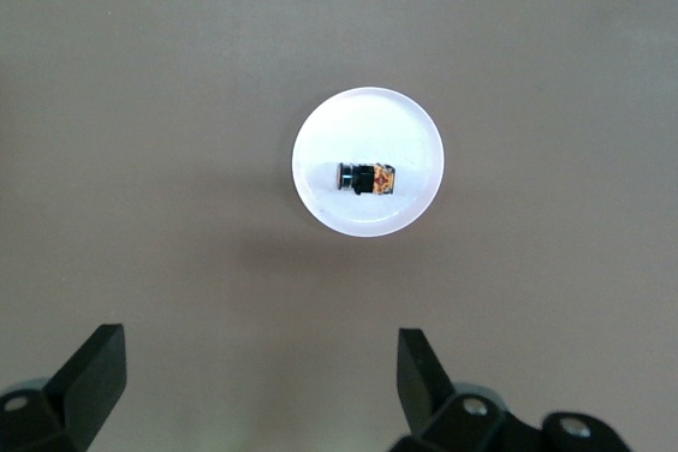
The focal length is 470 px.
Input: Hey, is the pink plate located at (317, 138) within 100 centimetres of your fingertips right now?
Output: yep
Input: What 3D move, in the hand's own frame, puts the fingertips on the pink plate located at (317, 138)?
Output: 4.2 centimetres right, 5.0 centimetres up and 42.7 centimetres forward
